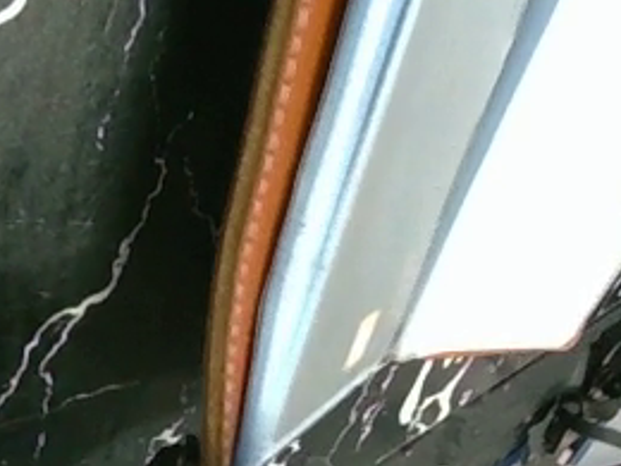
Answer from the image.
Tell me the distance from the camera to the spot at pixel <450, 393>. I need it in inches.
11.4

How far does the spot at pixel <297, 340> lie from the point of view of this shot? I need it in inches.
5.4

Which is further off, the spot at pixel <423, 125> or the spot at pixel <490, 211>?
spot at pixel <490, 211>

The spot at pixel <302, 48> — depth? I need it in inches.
4.5

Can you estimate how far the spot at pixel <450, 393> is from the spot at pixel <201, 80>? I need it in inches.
7.4

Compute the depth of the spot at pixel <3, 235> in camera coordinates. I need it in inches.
4.3

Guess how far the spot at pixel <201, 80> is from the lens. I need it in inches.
4.9

